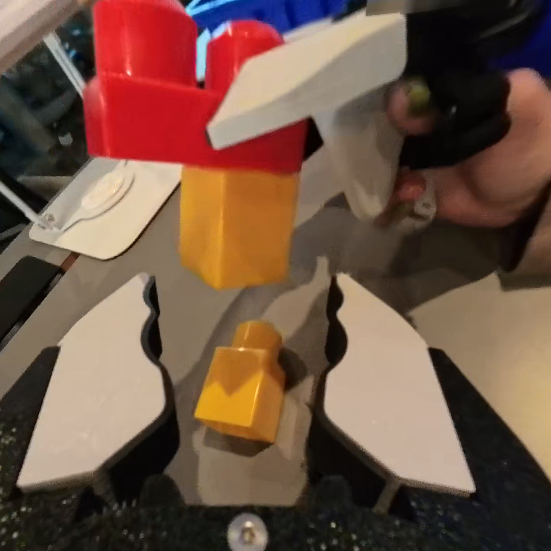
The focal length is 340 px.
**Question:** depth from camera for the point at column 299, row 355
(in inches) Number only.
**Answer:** 7.6

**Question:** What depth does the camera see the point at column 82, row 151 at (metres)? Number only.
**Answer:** 2.709

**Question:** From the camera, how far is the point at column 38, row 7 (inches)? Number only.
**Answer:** 11.6

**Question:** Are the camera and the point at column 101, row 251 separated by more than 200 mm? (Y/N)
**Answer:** Y.

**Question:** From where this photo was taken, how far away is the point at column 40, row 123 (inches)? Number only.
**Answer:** 94.6

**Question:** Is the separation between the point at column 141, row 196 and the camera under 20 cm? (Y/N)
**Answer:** N.

